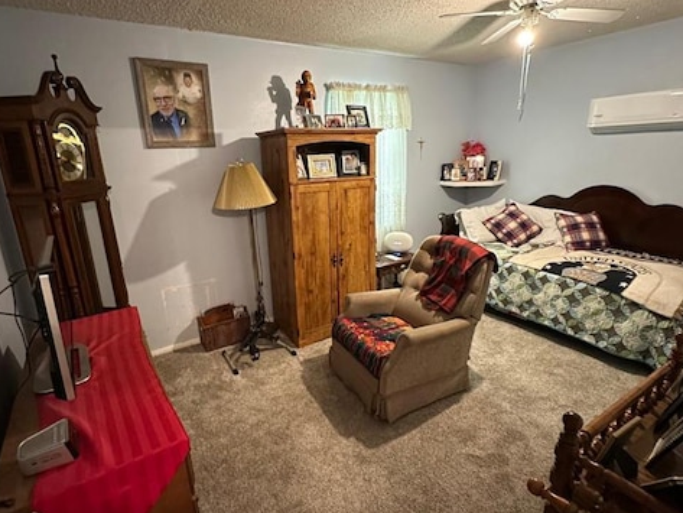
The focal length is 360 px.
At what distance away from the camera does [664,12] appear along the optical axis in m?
2.74

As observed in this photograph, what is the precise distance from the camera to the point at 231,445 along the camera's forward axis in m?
1.98

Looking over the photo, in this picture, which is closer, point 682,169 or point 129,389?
point 129,389

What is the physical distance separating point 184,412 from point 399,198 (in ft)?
9.44

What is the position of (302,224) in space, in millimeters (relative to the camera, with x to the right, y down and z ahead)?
(-306, -245, 2759)

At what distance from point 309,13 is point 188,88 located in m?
1.02

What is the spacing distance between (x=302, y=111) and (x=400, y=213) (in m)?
1.70

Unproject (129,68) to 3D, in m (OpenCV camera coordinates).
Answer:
(-1.45, -1.28, 2.40)

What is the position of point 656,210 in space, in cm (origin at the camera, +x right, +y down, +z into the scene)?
(272, -40, 325)

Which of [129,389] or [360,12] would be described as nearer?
[129,389]

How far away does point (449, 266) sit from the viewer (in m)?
2.39

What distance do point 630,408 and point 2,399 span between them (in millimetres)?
2363

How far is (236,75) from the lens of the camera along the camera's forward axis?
2774 millimetres

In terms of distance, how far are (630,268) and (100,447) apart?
3.49 meters

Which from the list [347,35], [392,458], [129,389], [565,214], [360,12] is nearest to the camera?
[129,389]

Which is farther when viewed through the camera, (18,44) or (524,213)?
(524,213)

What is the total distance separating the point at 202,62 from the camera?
262cm

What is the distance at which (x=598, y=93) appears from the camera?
3441 millimetres

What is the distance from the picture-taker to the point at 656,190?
325 cm

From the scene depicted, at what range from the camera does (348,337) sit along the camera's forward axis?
2320 mm

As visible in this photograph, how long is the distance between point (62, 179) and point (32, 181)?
123mm

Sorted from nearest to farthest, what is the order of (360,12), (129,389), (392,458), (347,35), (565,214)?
(129,389) < (392,458) < (360,12) < (347,35) < (565,214)

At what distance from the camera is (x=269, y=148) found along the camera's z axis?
280 centimetres
